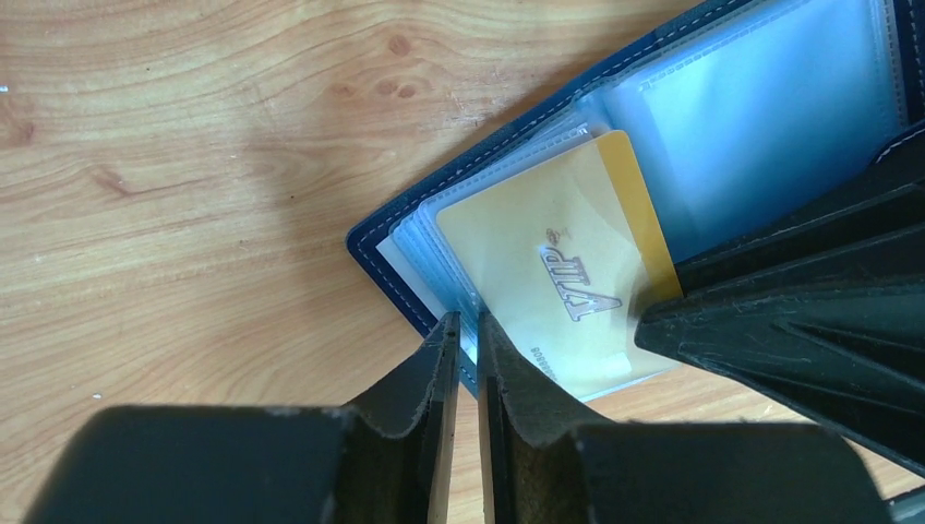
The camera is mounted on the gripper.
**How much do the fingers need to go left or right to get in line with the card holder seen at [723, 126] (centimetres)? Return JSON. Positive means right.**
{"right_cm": 6.8}

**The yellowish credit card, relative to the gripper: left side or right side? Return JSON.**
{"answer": "right"}

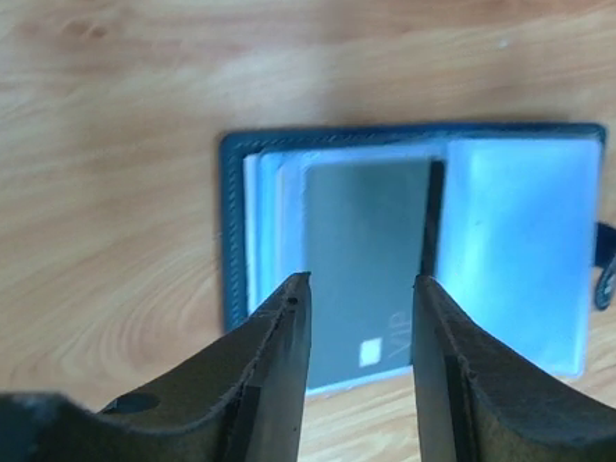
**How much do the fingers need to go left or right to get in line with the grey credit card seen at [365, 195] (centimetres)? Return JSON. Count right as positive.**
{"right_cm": 0.1}

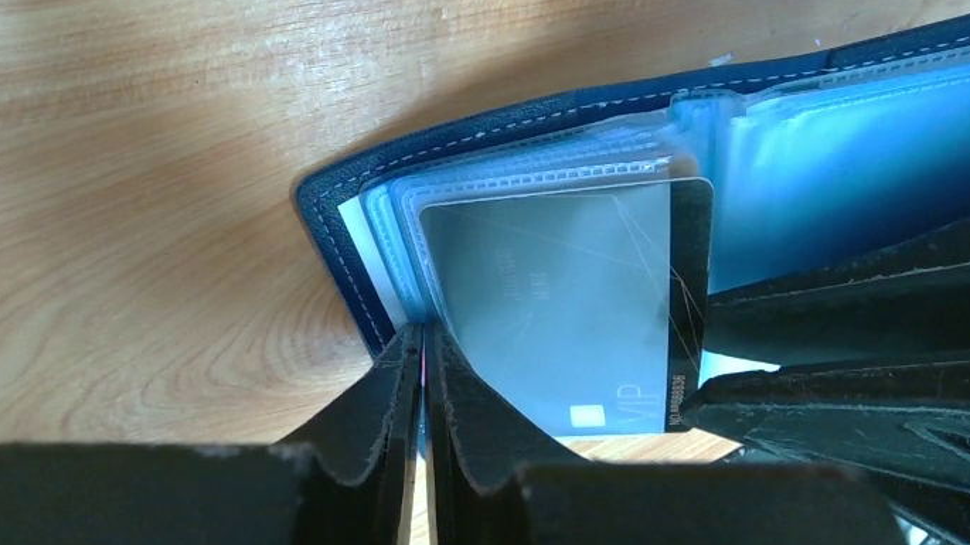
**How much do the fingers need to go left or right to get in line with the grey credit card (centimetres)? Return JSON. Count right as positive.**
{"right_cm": 3.1}

